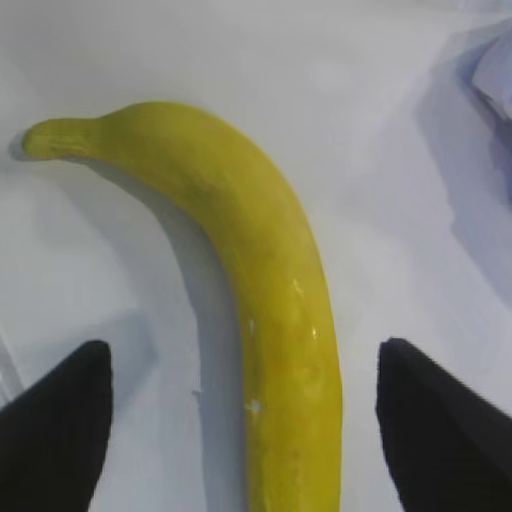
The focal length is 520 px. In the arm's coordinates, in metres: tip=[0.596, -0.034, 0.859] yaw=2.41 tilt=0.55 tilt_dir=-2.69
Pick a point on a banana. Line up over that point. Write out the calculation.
Banana: pixel (173, 146)
Where the gripper would land: (190, 349)
Gap right in the image ≈ -0.012 m
Gap up in the image ≈ 0.074 m
Image right, in the arm's axes = (cos(yaw), sin(yaw)) = (cos(2.41), sin(2.41)) = (-0.744, 0.668)
Image up, in the arm's axes = (-sin(yaw), cos(yaw)) = (-0.668, -0.744)
Move = gap right · image right + gap up · image up = -0.012 · (-0.744, 0.668) + 0.074 · (-0.668, -0.744) = (-0.041, -0.063) m
Goal = tip + move = (0.596, -0.034) + (-0.041, -0.063) = (0.555, -0.097) m
Distance to move = √((-0.041)² + (-0.063)²) = 0.075 m
Lined up to begin with (within 0.02 m)? 0.075 ≥ 0.02, so no
